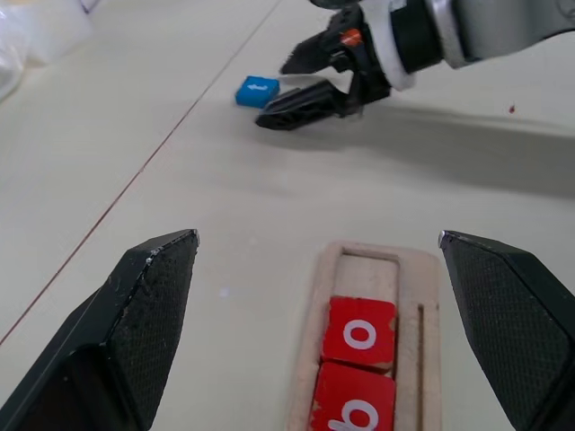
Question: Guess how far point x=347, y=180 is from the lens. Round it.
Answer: 23 centimeters

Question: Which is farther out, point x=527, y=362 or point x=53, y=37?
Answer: point x=53, y=37

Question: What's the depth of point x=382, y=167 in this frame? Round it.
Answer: 24 centimeters

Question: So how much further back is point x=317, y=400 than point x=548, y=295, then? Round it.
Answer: 8 centimeters

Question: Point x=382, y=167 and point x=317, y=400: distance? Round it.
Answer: 15 centimeters

